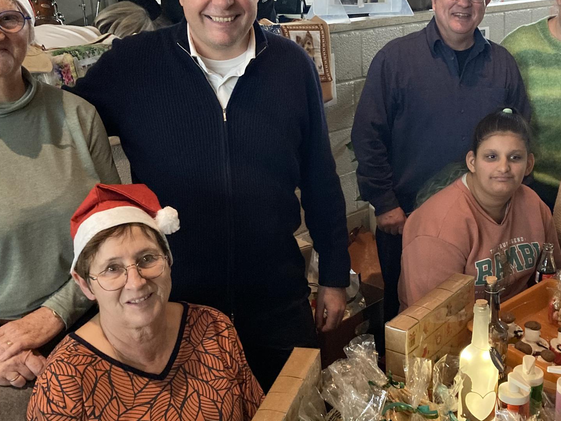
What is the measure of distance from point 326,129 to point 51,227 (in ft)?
2.80

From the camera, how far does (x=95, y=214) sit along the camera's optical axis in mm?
1393

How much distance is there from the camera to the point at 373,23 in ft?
11.7

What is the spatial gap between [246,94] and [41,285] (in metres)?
0.70

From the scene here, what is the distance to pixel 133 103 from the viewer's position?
1.75m

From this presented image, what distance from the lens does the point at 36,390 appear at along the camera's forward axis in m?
1.39

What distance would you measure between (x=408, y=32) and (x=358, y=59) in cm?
51

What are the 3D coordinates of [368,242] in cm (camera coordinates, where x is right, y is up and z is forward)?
(48, -17, 349)

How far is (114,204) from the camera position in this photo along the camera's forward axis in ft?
4.63

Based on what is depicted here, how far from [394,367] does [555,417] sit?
336mm

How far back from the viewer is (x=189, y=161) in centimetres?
175

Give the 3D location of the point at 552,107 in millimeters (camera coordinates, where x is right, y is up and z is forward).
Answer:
(1086, 411, 2488)

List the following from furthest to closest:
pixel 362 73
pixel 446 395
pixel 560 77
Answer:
1. pixel 362 73
2. pixel 560 77
3. pixel 446 395

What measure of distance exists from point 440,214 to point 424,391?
0.80 metres

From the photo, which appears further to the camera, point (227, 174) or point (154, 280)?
point (227, 174)

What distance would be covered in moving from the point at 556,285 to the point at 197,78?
1.19 m

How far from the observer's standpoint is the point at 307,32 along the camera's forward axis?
10.3ft

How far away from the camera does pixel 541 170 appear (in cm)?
255

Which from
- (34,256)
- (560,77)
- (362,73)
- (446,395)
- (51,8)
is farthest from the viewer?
(51,8)

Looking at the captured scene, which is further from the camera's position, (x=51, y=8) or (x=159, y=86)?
(x=51, y=8)

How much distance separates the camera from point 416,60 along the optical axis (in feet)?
8.06

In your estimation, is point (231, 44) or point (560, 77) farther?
point (560, 77)

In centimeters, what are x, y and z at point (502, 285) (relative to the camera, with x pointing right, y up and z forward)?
(68, -23, 195)
